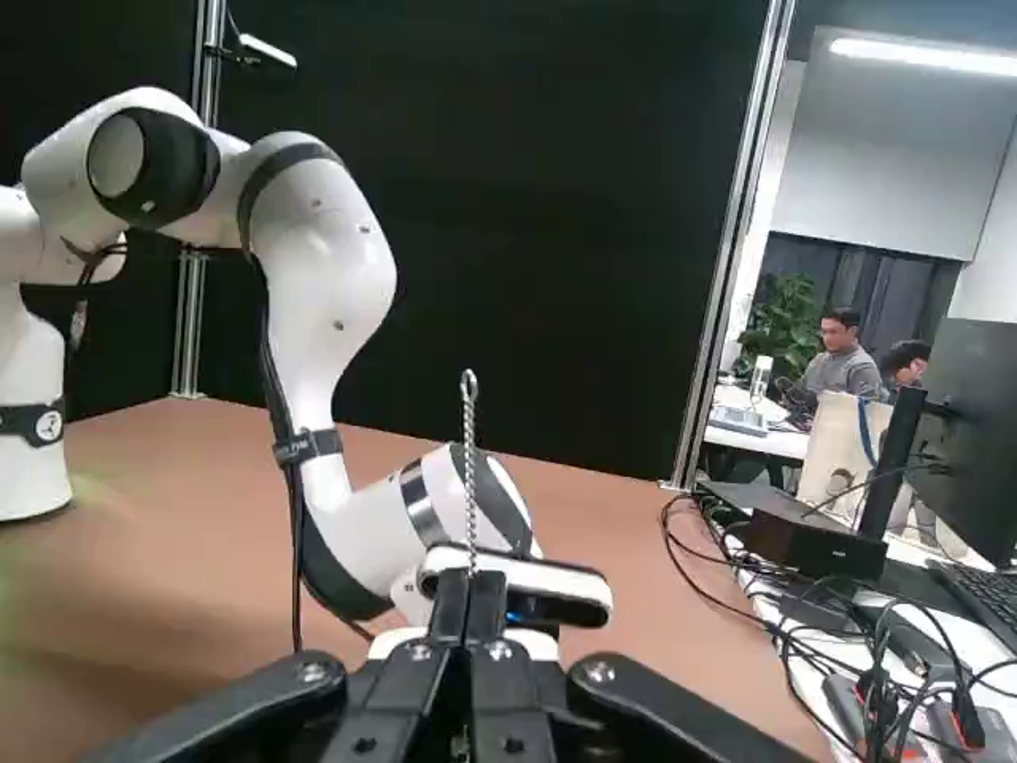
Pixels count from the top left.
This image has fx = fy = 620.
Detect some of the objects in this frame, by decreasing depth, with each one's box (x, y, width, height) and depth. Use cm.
- black box: [702, 483, 185, 97], 98.7 cm
- black computer monitor: [907, 320, 110, 247], 98.7 cm
- white desk: [737, 536, 280, 227], 88.3 cm

